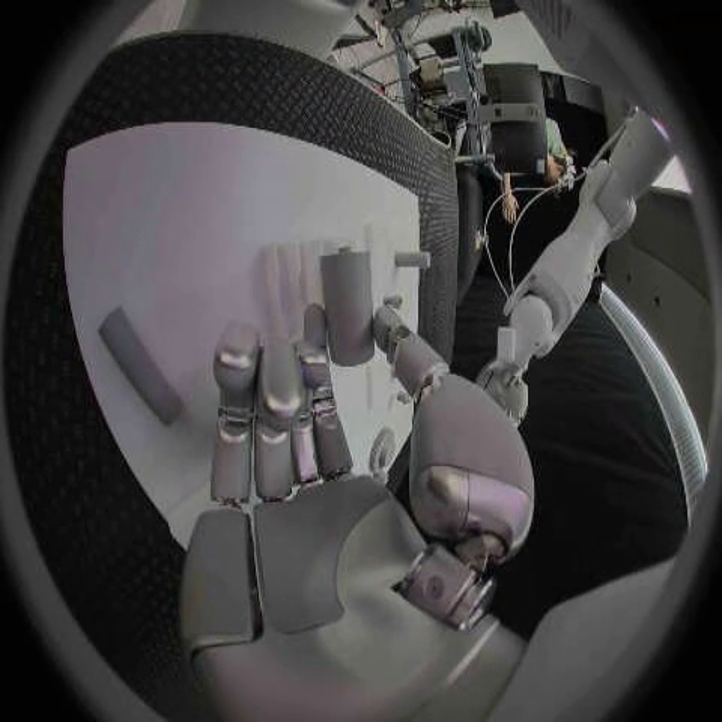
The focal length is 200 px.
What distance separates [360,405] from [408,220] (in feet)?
0.718

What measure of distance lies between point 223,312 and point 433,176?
1.438 ft

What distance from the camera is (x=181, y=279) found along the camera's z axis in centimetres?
7.8

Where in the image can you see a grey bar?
(139,366)

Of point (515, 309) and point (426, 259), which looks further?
point (515, 309)

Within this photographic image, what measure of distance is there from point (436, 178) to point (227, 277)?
0.449m

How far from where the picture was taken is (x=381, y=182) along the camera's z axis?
0.644ft

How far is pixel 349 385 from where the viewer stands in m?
0.211

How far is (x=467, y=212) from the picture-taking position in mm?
1053

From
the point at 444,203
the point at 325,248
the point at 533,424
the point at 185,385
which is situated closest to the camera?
the point at 185,385

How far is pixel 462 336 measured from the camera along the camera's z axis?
160.8 cm

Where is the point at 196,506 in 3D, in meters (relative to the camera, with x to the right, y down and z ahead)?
(-0.107, 0.079, 0.096)

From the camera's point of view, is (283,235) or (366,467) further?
(366,467)

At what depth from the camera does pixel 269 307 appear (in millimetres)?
125

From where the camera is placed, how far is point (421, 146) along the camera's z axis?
276mm

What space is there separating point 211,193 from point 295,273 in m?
0.071

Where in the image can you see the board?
(181, 211)

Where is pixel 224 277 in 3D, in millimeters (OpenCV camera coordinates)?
(-75, -38, 98)

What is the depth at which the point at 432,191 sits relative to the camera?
1.102 ft

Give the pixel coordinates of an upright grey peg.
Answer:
(346, 306)
